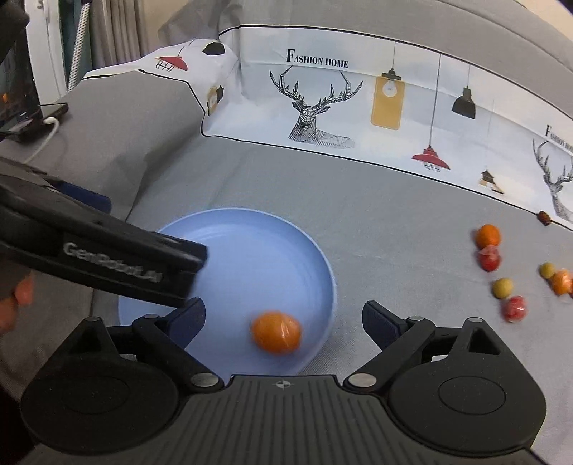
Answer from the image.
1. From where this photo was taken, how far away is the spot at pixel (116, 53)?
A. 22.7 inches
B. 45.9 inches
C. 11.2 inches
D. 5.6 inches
A
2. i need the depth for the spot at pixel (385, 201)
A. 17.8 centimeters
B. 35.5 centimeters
B
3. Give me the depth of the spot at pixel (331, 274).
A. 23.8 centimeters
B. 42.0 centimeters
A
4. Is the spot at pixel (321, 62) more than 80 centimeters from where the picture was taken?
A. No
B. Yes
A
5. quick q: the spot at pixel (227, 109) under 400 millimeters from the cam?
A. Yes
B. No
B
